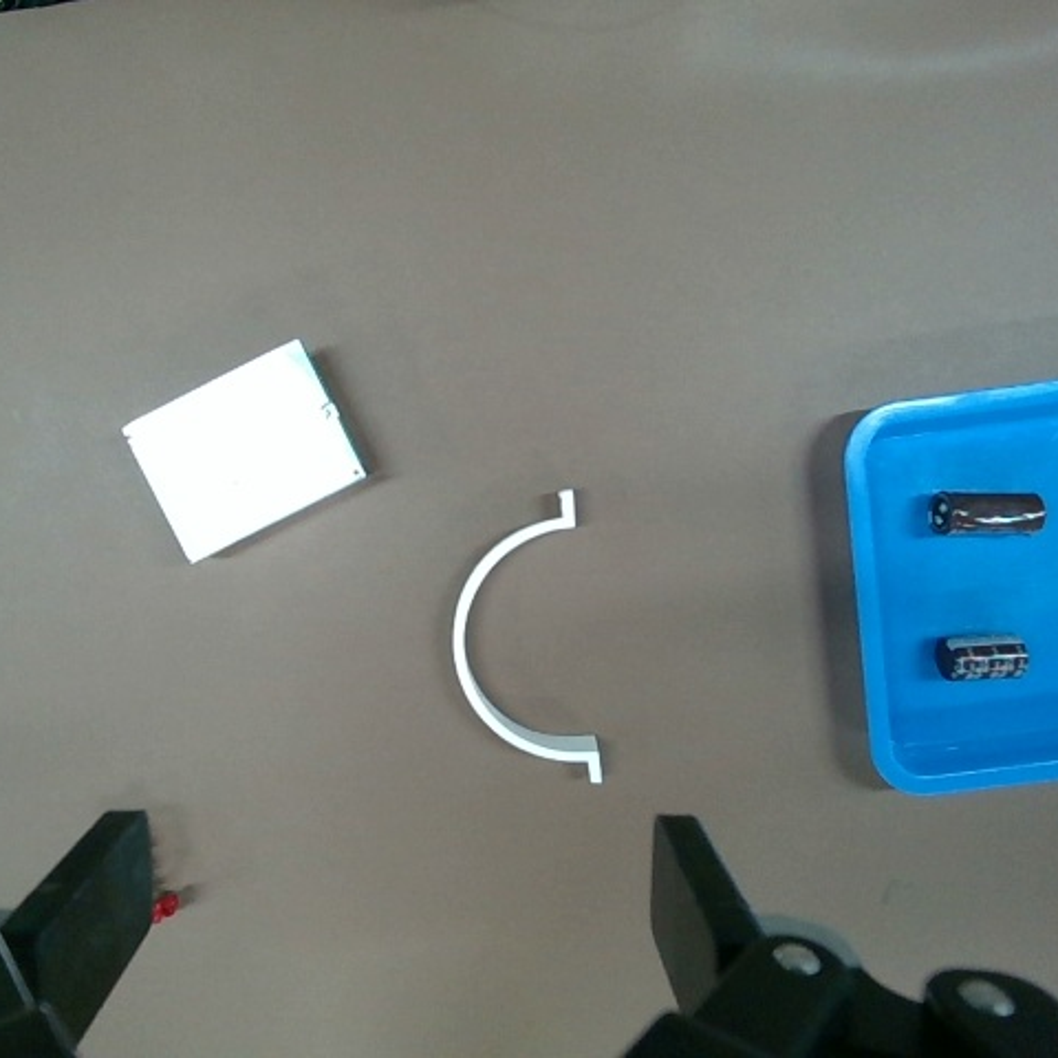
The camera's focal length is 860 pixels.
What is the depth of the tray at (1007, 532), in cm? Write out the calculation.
Physical size: about 26.0 cm
Opposite edges: (996, 392), (1028, 780)
Size in the image = sqrt((1028 - 996)^2 + (780 - 392)^2) = 389 px
Distance from the camera = focal length * physical size / size in the image = 860 * 26.0 / 389 = 57.5 cm
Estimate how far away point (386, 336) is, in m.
0.58
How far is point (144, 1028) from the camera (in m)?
0.63
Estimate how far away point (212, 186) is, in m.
0.57
